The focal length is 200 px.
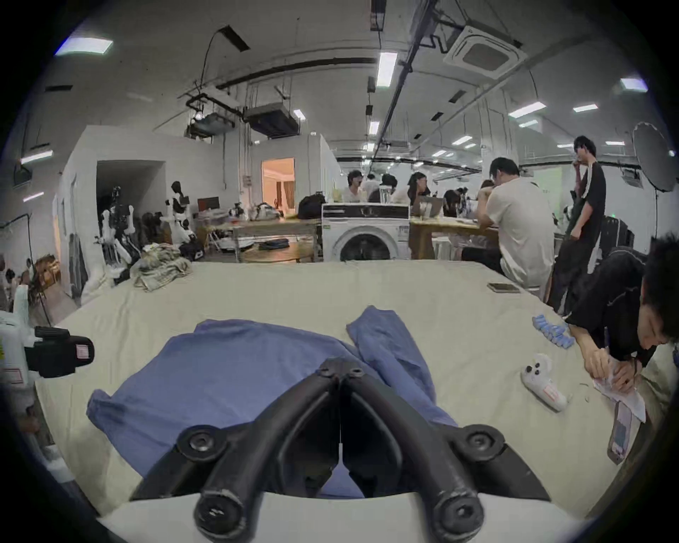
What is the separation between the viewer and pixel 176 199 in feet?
8.80

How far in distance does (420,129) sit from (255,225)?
8.56 metres

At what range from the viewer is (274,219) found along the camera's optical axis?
1.61 metres

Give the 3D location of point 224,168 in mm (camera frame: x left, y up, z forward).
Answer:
(3534, 3157, 4986)

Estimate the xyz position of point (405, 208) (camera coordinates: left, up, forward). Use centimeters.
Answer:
(-43.1, 41.9, 123.6)

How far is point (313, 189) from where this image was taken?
5840 mm

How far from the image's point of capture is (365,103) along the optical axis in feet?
19.03

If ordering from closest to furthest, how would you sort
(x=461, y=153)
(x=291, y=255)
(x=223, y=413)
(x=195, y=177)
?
(x=223, y=413), (x=291, y=255), (x=195, y=177), (x=461, y=153)

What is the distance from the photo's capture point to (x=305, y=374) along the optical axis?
31.4cm

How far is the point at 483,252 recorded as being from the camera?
3.536 feet

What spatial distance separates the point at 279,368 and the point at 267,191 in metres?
6.89

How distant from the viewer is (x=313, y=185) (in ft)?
19.05

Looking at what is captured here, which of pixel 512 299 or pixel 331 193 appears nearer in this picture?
pixel 512 299

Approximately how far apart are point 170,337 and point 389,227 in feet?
4.13

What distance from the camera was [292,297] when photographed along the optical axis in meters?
0.61

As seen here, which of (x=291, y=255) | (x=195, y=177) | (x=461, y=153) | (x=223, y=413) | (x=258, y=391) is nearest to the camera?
(x=223, y=413)

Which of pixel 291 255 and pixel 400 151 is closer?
pixel 291 255

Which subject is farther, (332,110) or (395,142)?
(395,142)

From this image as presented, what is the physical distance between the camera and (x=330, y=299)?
59.3 centimetres

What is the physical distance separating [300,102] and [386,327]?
8596 millimetres

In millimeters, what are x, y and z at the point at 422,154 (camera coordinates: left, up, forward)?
(-3444, 4887, 7024)

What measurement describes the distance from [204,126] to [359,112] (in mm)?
5492

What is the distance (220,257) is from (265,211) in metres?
2.37
